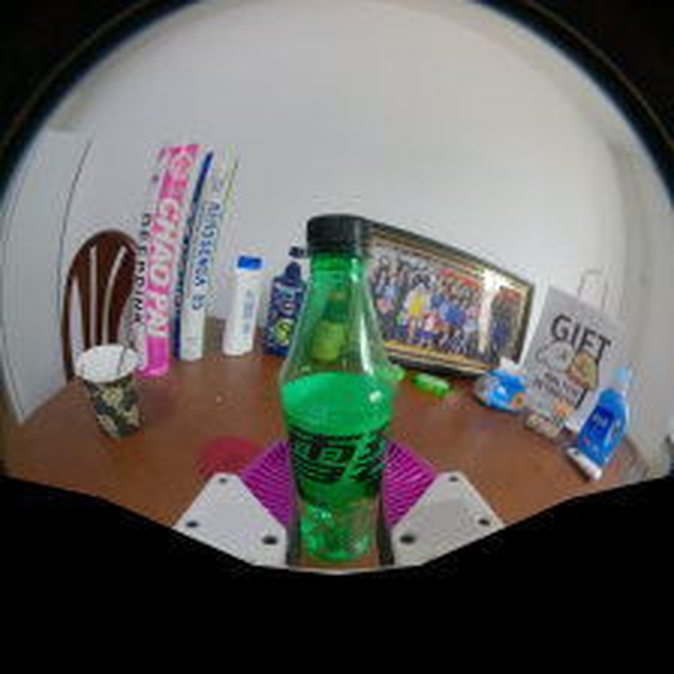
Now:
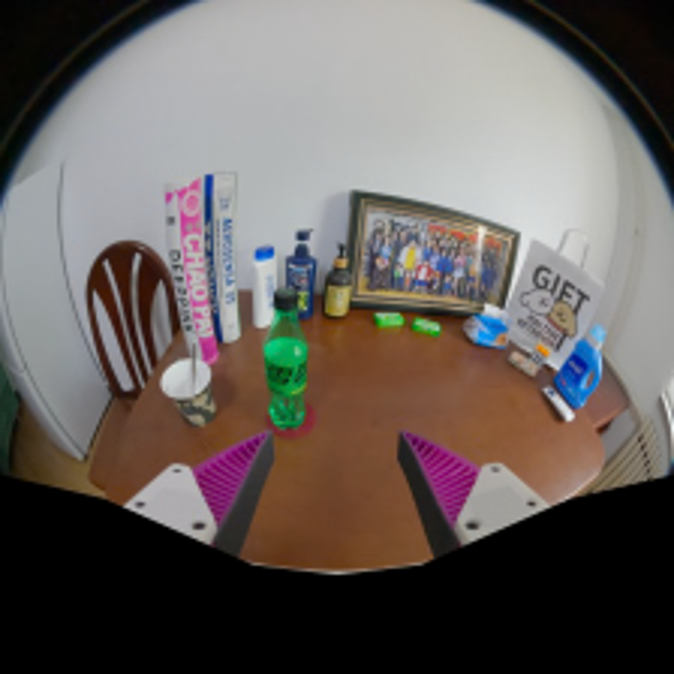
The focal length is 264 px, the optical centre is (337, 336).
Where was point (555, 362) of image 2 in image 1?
[575, 423]
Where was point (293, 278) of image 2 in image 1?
[277, 300]
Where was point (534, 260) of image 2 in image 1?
[552, 309]
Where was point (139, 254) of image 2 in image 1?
[125, 247]
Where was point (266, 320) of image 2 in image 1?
[237, 347]
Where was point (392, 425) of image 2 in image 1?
hidden
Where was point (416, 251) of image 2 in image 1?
[424, 296]
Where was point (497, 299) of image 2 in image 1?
[511, 357]
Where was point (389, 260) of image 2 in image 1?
[393, 303]
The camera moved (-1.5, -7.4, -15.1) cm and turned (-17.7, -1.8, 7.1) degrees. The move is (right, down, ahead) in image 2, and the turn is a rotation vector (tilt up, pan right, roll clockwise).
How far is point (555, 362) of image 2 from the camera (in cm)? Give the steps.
In image 1: (575, 423)
Lens distortion: too large to triangulate
Depth ~ 64.4 cm
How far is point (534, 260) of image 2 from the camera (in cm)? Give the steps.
In image 1: (552, 309)
Lens distortion: too large to triangulate
Depth ~ 63.7 cm
